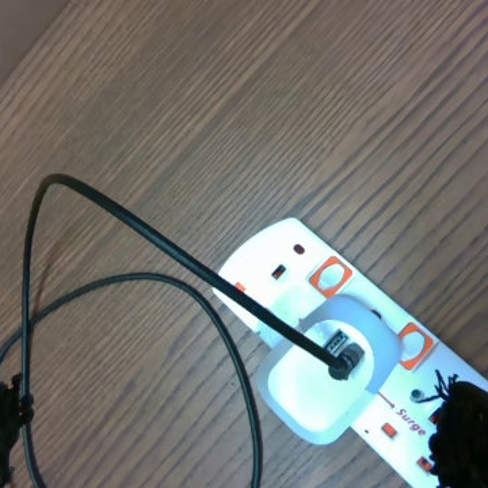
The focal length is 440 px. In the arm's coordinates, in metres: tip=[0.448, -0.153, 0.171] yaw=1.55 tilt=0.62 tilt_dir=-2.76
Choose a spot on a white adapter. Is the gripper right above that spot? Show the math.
White adapter: pixel (312, 400)
Spot straight below the gripper: (299, 348)
Gap right in the picture ≈ 0.006 m
Gap up in the picture ≈ -0.024 m
Picture right, in the arm's axes = (cos(yaw), sin(yaw)) = (cos(1.55), sin(1.55)) = (0.021, 1.000)
Picture up, in the arm's axes = (-sin(yaw), cos(yaw)) = (-1.000, 0.021)
Move = gap right * picture right + gap up * picture up = 0.006 * (0.021, 1.000) + (-0.024) * (-1.000, 0.021) = (0.024, 0.005) m
New position = tip + move = (0.448, -0.153) + (0.024, 0.005) = (0.472, -0.148) m
Distance to move = sqrt(0.024^2 + 0.005^2) = 0.025 m
Lined up (within 0.02 m)? 0.025 >= 0.02, so no
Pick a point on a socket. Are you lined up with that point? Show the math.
Socket: pixel (311, 277)
Spot straight below the gripper: (299, 348)
Gap right in the picture ≈ 0.003 m
Gap up in the picture ≈ 0.036 m
Picture right, in the arm's axes = (cos(yaw), sin(yaw)) = (cos(1.55), sin(1.55)) = (0.021, 1.000)
Picture up, in the arm's axes = (-sin(yaw), cos(yaw)) = (-1.000, 0.021)
Move = gap right * picture right + gap up * picture up = 0.003 * (0.021, 1.000) + 0.036 * (-1.000, 0.021) = (-0.036, 0.004) m
New position = tip + move = (0.448, -0.153) + (-0.036, 0.004) = (0.412, -0.149) m
Distance to move = sqrt((-0.036)^2 + 0.004^2) = 0.036 m
Lined up (within 0.02 m)? 0.036 >= 0.02, so no
